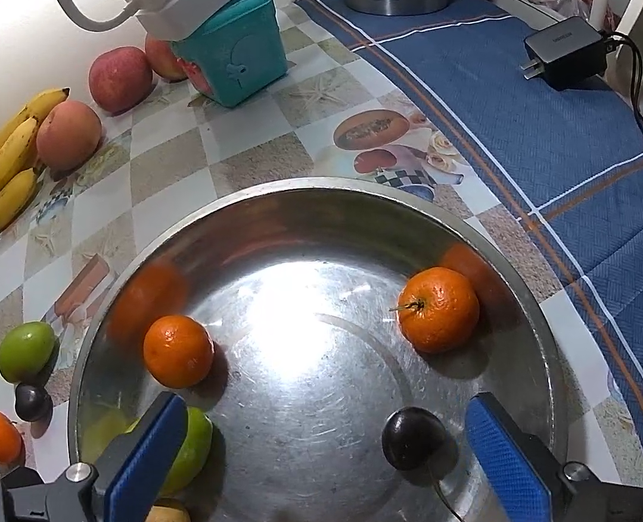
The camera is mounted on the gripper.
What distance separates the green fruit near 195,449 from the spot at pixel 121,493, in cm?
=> 9.1 cm.
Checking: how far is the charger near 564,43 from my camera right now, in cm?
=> 21.0 cm.
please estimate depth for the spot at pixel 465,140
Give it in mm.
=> 224 mm.
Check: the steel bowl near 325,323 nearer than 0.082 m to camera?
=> No.
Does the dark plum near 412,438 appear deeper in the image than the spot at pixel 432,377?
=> No.
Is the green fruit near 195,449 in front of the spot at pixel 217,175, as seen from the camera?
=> Yes.
